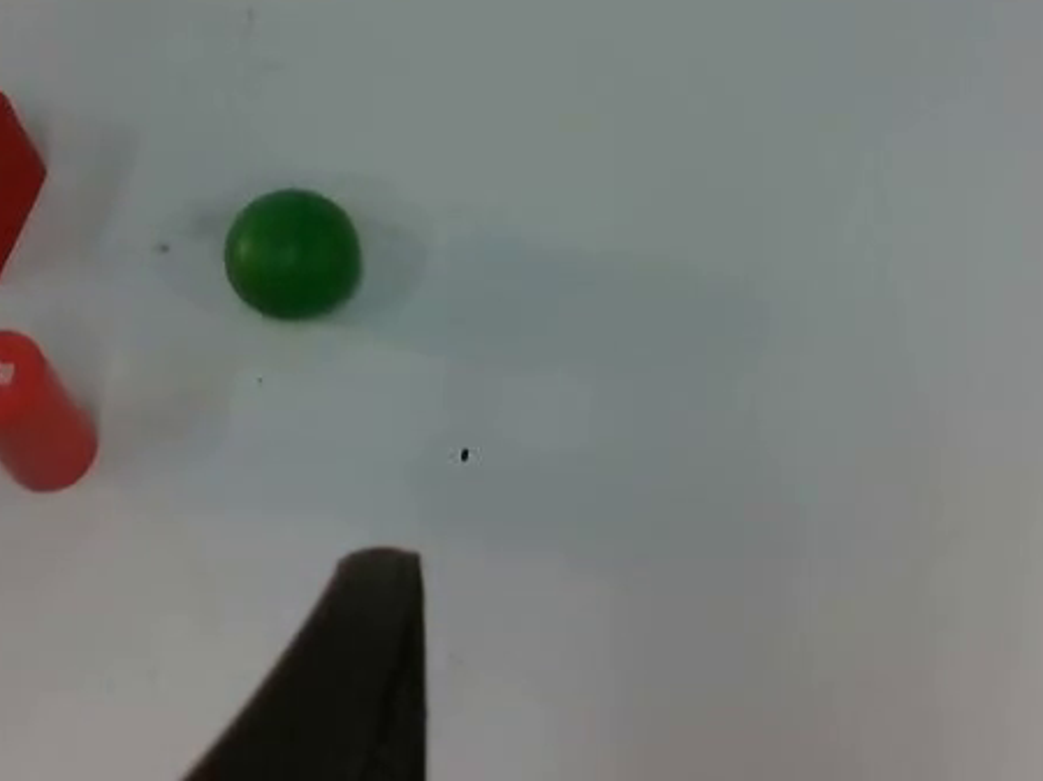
Prompt: If the image is split into two equal columns numbered 0 and 1 from the right, which holds the green ball, column 0 or column 1?
Response: column 1

Prompt: From this camera angle, which side of the green ball should you search to find the red cylinder near (22, 409): left or right?
Response: left

Prompt: With image rows numbered from the top starting at zero, is the row number of the red cylinder near (22, 409) larger than that of the green ball?
Response: yes

Prompt: Where should a robot be, left or right of the red cylinder near (22, 409), to push it away from the side edge of the picture it's nearest?
Response: left

